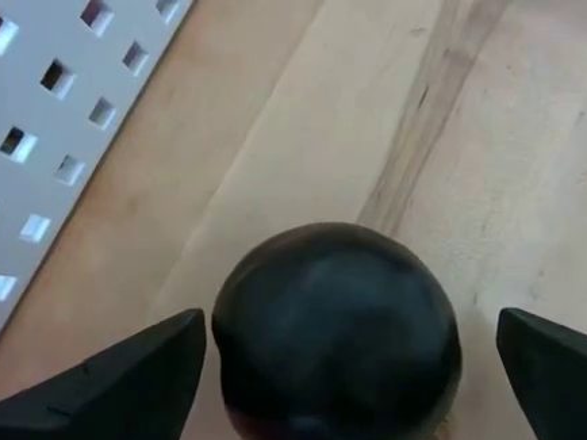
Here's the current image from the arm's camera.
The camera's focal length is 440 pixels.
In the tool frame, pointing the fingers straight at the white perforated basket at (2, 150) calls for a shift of 3.5 inches to the left and 1.6 inches up.
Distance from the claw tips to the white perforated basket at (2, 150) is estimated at 3.9 inches.
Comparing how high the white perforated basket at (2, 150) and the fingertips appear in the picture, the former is higher.
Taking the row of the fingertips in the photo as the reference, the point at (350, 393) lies below it.
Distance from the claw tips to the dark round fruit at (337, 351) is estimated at 1.0 inches.
